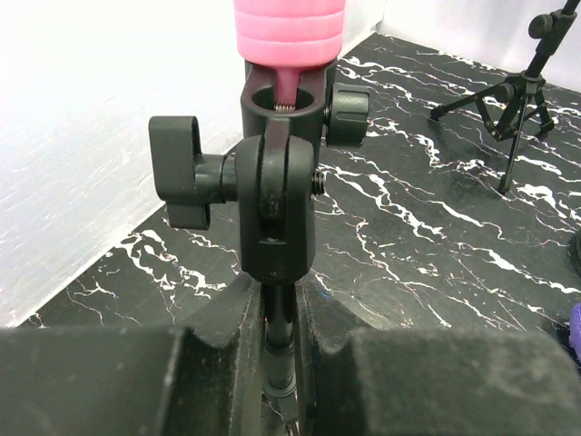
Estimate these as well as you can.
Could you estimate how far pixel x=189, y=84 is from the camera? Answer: I'd estimate 37.6cm.
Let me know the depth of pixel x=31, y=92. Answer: Roughly 25.8cm from the viewpoint.
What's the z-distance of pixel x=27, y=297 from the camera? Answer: It's 33.0cm away.
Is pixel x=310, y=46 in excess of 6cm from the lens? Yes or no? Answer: yes
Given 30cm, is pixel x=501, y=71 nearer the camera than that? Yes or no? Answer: no
